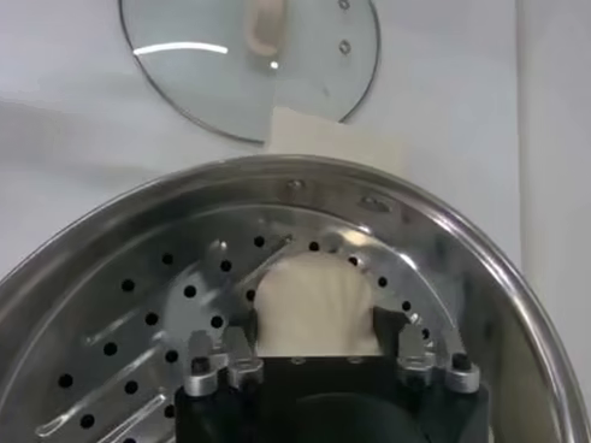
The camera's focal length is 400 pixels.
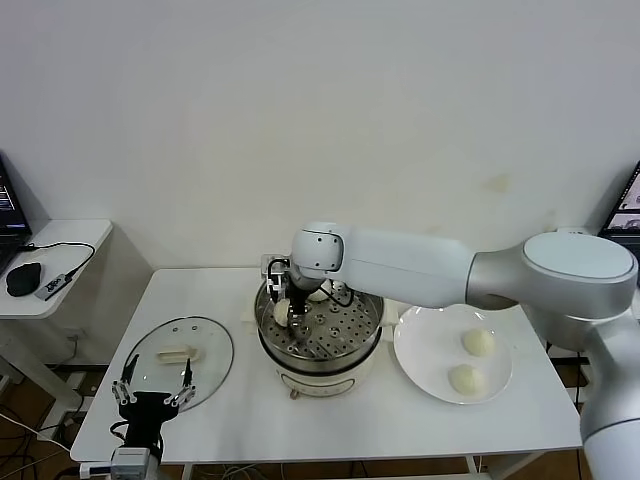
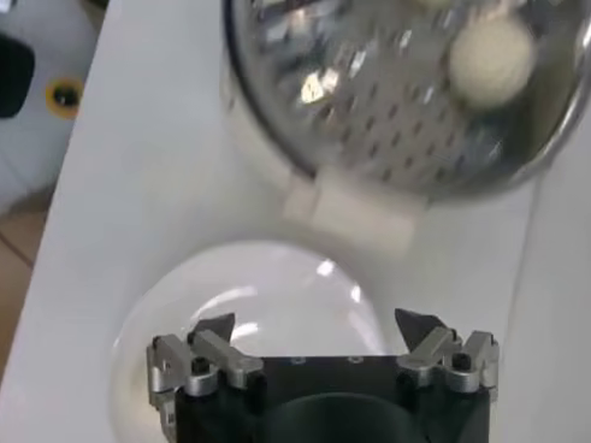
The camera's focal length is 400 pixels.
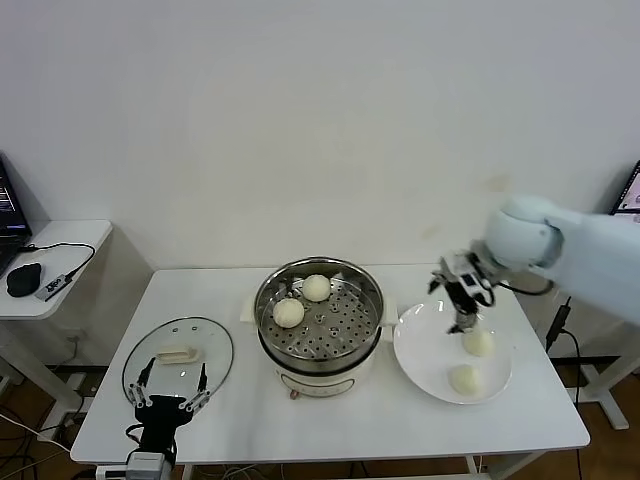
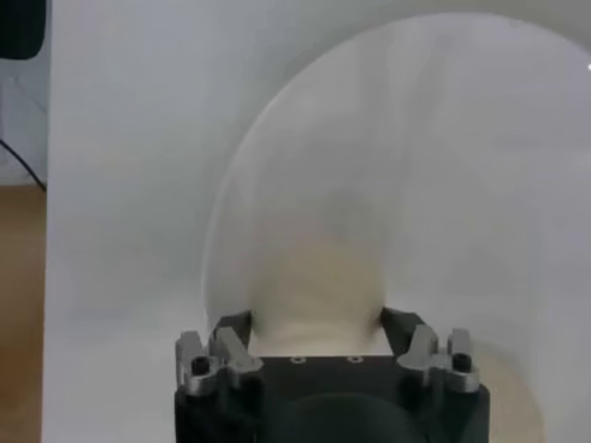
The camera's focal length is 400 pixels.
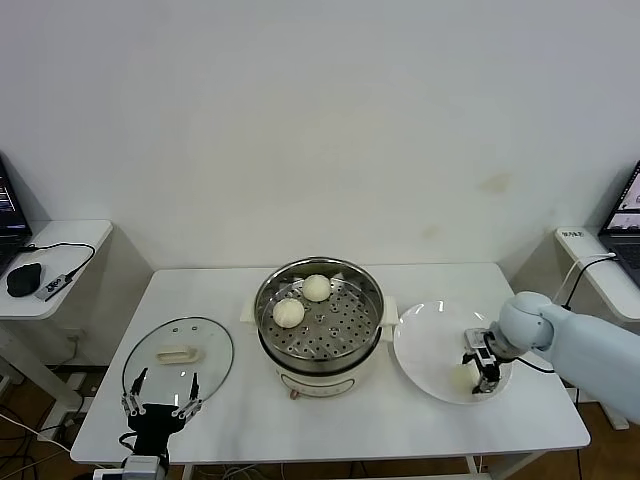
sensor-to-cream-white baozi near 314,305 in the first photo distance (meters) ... 0.251
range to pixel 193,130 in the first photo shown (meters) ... 0.392
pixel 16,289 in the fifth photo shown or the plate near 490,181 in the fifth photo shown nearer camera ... plate near 490,181 in the fifth photo shown
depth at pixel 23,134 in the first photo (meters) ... 0.352
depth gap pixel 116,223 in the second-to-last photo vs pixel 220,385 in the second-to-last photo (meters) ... 0.091
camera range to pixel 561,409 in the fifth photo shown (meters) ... 0.264
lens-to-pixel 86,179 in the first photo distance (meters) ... 0.358
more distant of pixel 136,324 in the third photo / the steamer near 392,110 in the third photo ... pixel 136,324 in the third photo
